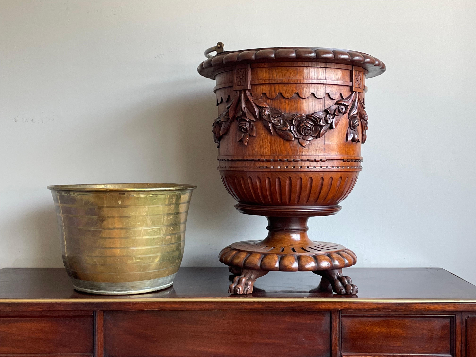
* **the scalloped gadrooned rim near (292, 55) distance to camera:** 1.42 m.
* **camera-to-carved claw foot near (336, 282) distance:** 1.49 m.
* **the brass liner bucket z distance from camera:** 1.45 m.
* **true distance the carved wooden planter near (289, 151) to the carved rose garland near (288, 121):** 0.07 m.
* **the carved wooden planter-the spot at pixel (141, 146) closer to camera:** The carved wooden planter.
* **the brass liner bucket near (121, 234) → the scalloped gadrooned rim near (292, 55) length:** 0.55 m.
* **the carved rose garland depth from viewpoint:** 1.45 m.
